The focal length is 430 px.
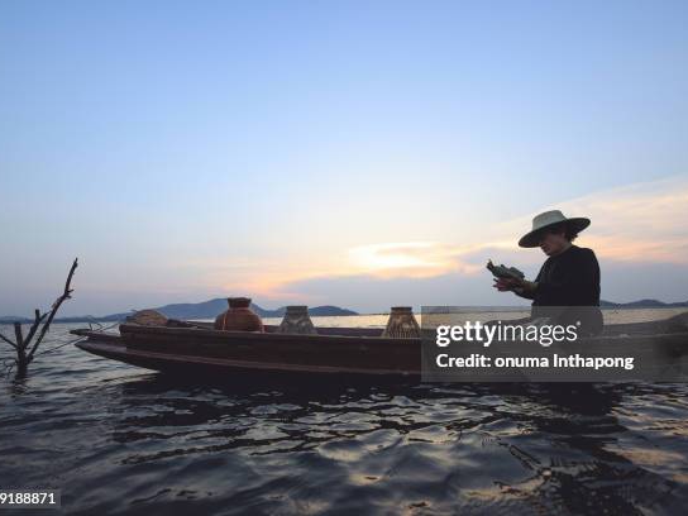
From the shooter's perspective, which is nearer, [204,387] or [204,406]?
[204,406]

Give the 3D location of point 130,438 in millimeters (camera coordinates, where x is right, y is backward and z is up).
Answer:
(-2571, -5260, -2182)

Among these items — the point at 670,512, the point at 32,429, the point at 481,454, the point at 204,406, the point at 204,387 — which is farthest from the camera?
the point at 204,387

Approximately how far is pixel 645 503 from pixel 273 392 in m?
6.01

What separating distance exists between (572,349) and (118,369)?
12.0 meters

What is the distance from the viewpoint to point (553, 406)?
6051mm

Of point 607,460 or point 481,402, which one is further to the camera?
point 481,402

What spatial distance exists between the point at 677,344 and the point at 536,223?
3.64m

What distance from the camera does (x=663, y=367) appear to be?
26.0ft

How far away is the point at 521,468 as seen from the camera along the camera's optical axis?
379 cm

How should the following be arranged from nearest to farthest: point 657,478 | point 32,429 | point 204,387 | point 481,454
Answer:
point 657,478, point 481,454, point 32,429, point 204,387

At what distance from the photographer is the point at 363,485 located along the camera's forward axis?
11.9ft

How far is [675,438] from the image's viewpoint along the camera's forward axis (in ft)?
15.1

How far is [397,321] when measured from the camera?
849 cm

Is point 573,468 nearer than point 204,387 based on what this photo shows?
Yes

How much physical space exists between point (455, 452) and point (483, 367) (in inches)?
144

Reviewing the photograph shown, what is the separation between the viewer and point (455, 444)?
4.62 meters

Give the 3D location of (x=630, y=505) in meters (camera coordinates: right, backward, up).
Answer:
(2.04, -3.03, -1.76)

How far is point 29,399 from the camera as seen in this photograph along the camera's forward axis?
8.19 meters

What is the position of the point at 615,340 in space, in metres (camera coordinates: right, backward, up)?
(4.66, -7.33, -1.43)

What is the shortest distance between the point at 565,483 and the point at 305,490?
210 cm

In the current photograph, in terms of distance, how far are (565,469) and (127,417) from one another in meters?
5.70

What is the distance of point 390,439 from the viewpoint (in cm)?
490
